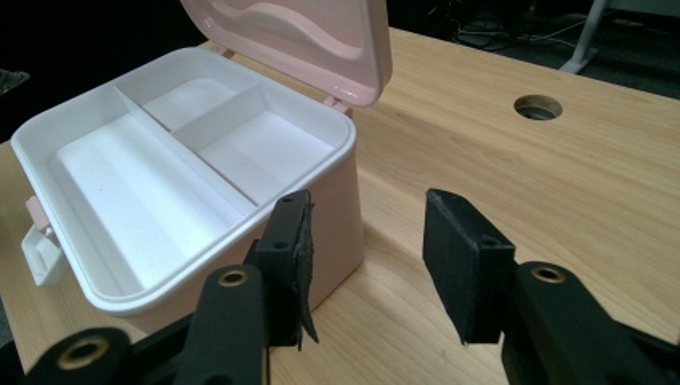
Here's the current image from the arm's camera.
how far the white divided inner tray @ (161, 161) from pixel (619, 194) The distance separating the white divided inner tray @ (161, 161) and pixel (619, 194) is roughly 37.6 cm.
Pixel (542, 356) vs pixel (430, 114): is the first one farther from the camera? no
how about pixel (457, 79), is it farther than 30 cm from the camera yes
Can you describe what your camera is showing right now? My two black gripper fingers are apart over a light wooden table, next to an open pink box with an empty white tray split into compartments.
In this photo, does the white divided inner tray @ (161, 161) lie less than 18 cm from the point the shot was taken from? no
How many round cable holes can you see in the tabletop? Just one.
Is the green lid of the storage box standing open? The lid is standing open, but it is pink rather than green.
